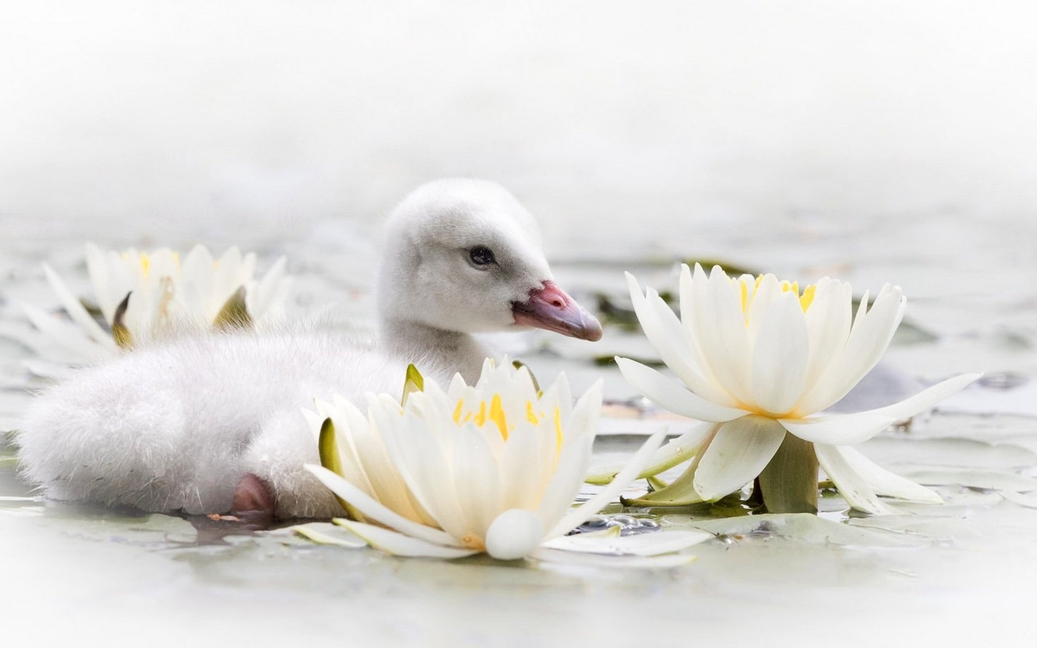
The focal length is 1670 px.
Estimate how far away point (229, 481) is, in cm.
63.6
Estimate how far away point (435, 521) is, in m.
0.59
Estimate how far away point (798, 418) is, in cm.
67.3
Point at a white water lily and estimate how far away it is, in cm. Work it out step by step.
Position in the image: (474, 469)
Opposite edges: (309, 466), (704, 537)
Apparent size = √((704 - 309)² + (537 - 466)²) = 401 px
Physical size ≈ 14.0 cm
Depth = focal length × physical size / apparent size = 1670 × 14.0 / 401 = 58.3 cm
